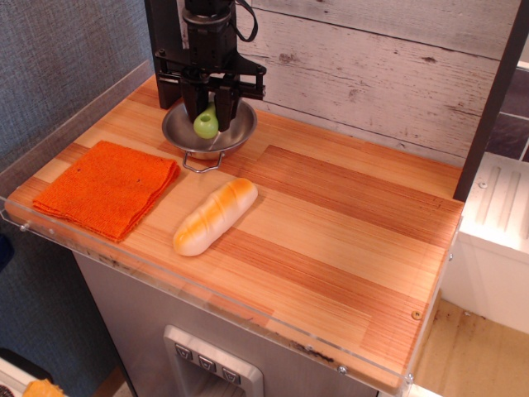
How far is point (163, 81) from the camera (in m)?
0.467
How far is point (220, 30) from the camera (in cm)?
41.1
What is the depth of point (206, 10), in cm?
39.8
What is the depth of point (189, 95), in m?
0.457
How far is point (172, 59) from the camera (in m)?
0.445
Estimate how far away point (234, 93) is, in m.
0.451
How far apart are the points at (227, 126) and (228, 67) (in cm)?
5.9
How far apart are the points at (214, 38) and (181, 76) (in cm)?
5.6
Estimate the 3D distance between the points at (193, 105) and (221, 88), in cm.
3.6
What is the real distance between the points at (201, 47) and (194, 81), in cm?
3.9
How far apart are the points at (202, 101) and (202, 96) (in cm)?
0.6
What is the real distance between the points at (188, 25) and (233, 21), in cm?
5.1
